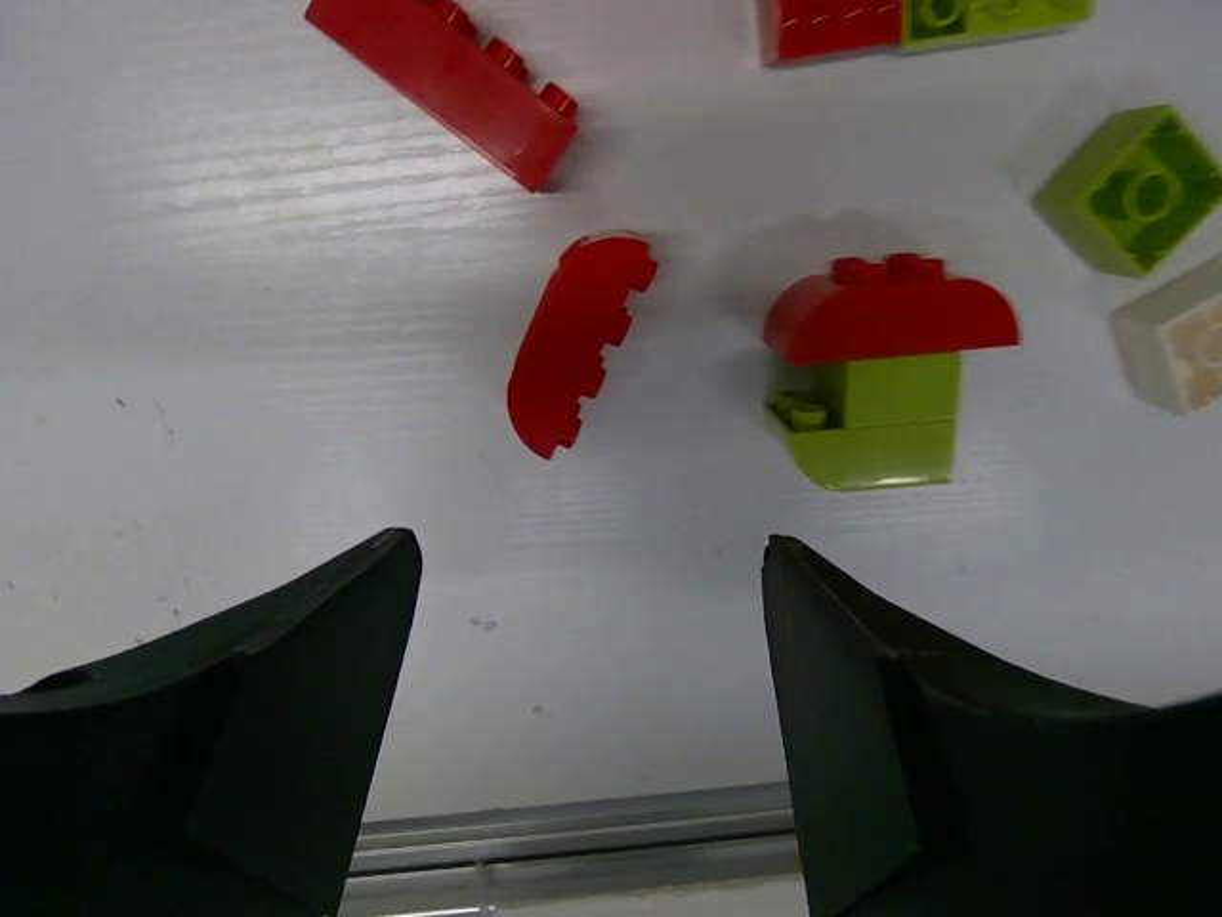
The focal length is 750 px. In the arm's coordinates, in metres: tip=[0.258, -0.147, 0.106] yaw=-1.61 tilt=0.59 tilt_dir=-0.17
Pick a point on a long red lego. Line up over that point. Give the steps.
Long red lego: at (898, 306)
Spot straight below the gripper: (569, 433)
Error right in the image: about 0.084 m
Error up in the image: about 0.042 m
Image right, in the arm's axes = (cos(yaw), sin(yaw)) = (cos(-1.61), sin(-1.61)) = (-0.039, -0.999)
Image up, in the arm's axes = (-sin(yaw), cos(yaw)) = (0.999, -0.039)
Move = error right * image right + error up * image up = 0.084 * (-0.039, -0.999) + 0.042 * (0.999, -0.039) = (0.039, -0.086) m
Target = tip + move = (0.258, -0.147) + (0.039, -0.086) = (0.297, -0.233) m
Length of the move = sqrt(0.039^2 + (-0.086)^2) = 0.094 m
Already lined up (within 0.02 m)? 0.094 >= 0.02, so no
